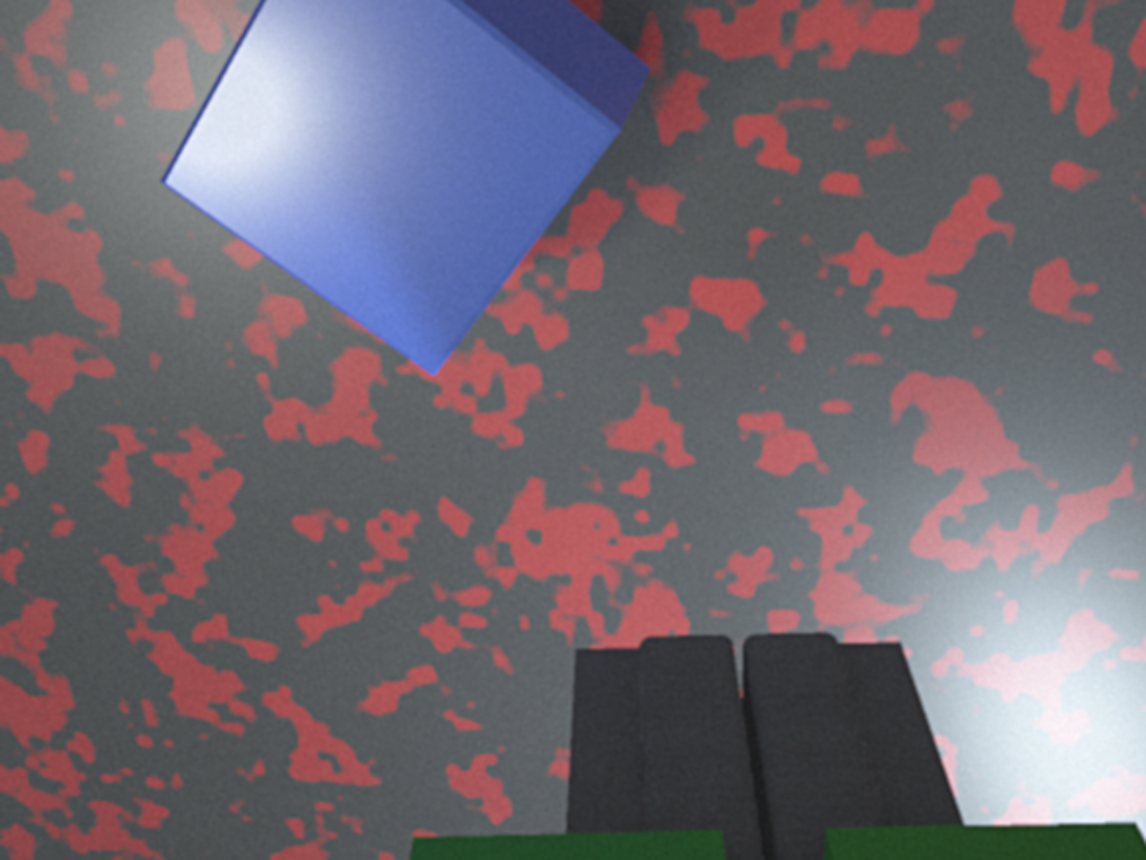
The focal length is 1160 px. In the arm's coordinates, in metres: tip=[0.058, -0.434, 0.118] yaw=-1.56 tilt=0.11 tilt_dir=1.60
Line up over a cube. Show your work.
Cube: pixel (404, 147)
Going straight down, the gripper lands at: (744, 447)
Offset right in the image ≈ -0.034 m
Offset up in the image ≈ 0.051 m
Image right, in the arm's axes = (cos(yaw), sin(yaw)) = (cos(-1.56), sin(-1.56)) = (0.011, -1.000)
Image up, in the arm's axes = (-sin(yaw), cos(yaw)) = (1.000, 0.011)
Move = offset right × image right + offset up × image up = -0.034 × (0.011, -1.000) + 0.051 × (1.000, 0.011) = (0.051, 0.035) m
New position = tip + move = (0.058, -0.434) + (0.051, 0.035) = (0.109, -0.399) m
Distance to move = √(0.051² + 0.035²) = 0.062 m
Lined up already (within 0.02 m)? 0.062 ≥ 0.02, so no
